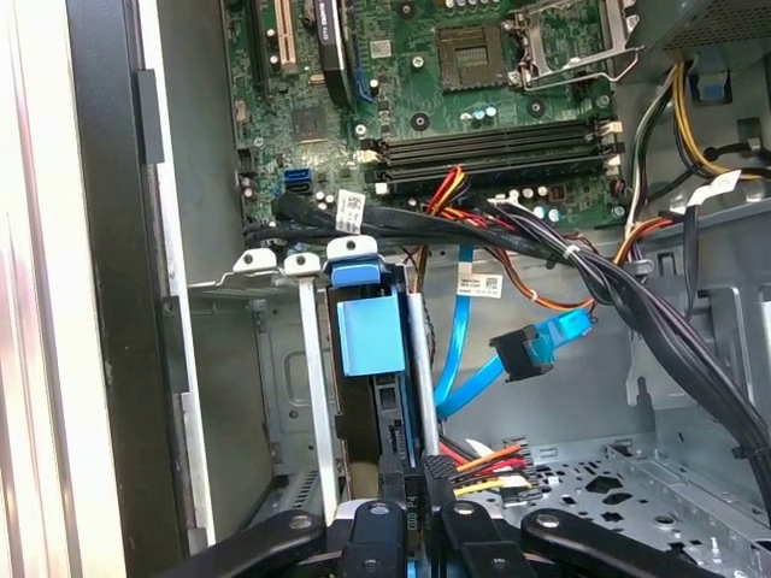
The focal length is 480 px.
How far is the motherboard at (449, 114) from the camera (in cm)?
30.8
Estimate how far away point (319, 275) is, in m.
0.169
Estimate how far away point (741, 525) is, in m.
0.201
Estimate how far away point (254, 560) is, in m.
0.091
